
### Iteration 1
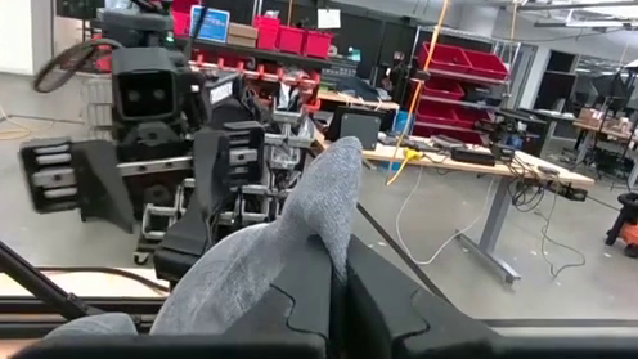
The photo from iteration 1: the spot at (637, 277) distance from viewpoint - 3.27 meters.
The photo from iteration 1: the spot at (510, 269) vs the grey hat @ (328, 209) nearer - The grey hat @ (328, 209).

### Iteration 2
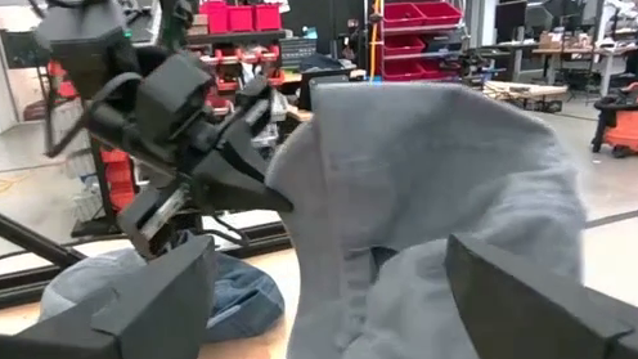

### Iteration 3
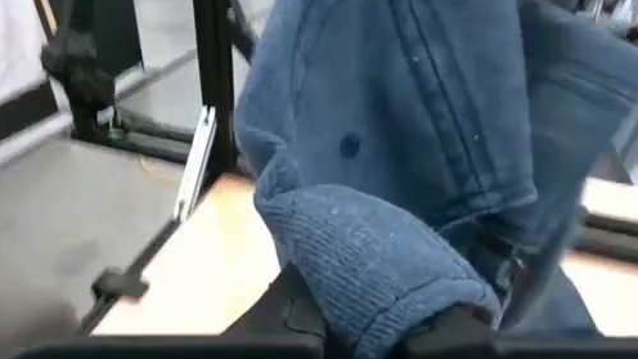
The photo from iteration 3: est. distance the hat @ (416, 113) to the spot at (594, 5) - 2.03 meters.
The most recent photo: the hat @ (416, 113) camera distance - 0.13 meters.
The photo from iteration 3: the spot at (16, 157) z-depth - 2.08 meters.
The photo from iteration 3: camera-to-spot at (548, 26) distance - 0.15 meters.
